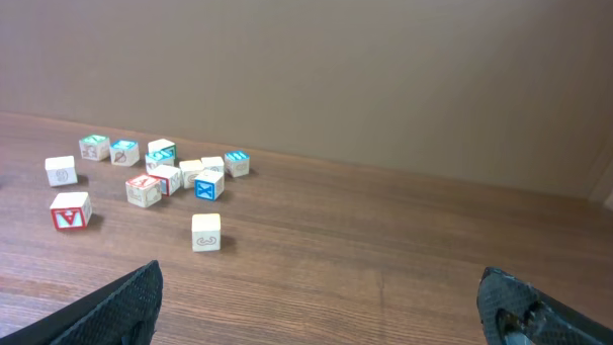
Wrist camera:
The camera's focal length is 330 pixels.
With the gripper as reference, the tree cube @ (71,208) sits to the left.
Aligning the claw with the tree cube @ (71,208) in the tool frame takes 27.9 centimeters left and 12.6 centimeters down.
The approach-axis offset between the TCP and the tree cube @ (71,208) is 23.3 centimeters.
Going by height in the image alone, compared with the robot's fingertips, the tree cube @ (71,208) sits higher.
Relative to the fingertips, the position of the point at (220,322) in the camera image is lower.
